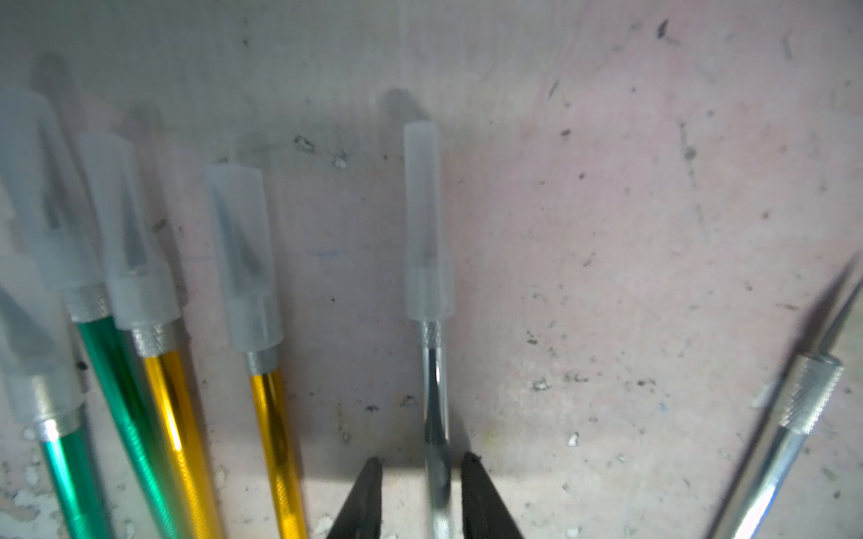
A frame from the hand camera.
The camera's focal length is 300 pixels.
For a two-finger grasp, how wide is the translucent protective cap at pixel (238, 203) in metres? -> Roughly 0.014 metres.
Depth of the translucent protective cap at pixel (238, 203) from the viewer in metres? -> Roughly 0.073 metres.
